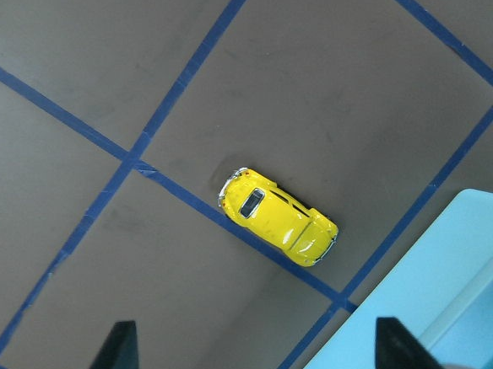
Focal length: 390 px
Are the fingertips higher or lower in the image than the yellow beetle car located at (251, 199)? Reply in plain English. In the image, the fingertips appear lower than the yellow beetle car located at (251, 199).
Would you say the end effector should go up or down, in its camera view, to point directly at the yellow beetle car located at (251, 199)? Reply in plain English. Looks like up.
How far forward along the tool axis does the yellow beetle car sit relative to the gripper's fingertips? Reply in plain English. 16.1 cm or so.
